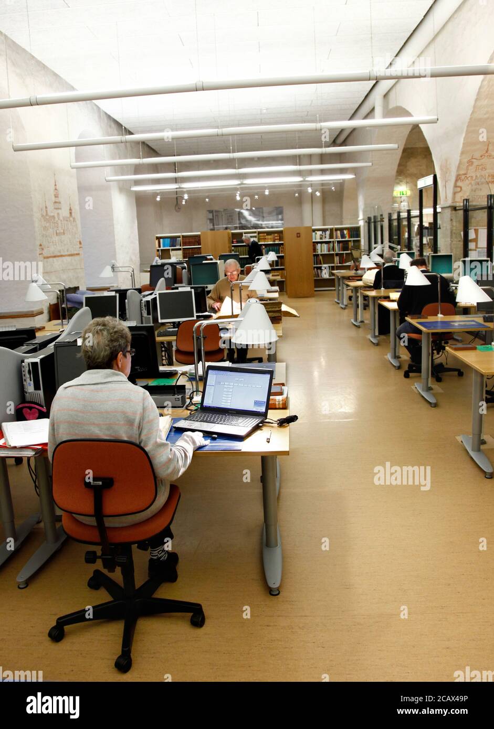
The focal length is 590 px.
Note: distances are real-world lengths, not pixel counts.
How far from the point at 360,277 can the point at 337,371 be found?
600cm

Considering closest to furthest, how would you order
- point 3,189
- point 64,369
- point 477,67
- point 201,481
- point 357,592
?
point 357,592 < point 64,369 < point 201,481 < point 477,67 < point 3,189

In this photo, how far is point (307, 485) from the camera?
13.5 ft

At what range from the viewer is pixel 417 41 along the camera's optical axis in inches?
381

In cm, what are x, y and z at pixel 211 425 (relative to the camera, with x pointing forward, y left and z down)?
(309, 18, 32)

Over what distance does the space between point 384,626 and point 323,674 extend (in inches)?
16.2

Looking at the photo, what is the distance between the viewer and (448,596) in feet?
9.18

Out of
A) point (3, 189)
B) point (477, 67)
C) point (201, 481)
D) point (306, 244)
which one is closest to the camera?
point (201, 481)

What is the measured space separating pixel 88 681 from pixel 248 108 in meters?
13.2

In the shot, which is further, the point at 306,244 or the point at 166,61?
the point at 306,244

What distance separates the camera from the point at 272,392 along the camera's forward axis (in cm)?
355

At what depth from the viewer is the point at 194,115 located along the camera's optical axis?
13719 mm

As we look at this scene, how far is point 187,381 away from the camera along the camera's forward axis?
4.06 m

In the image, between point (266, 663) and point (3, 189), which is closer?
point (266, 663)

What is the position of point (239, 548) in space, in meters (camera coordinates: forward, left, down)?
(3.35, 0.04, 1.05)

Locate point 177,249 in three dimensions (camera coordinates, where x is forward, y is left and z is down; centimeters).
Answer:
(1698, 200, -333)

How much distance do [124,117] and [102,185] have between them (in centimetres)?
187

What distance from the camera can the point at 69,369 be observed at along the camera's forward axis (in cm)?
346

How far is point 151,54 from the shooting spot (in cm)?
970

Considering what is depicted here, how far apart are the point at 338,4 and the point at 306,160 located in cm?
1052

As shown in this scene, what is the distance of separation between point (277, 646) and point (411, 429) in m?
2.99

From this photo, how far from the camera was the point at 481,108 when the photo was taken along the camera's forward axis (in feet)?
26.3
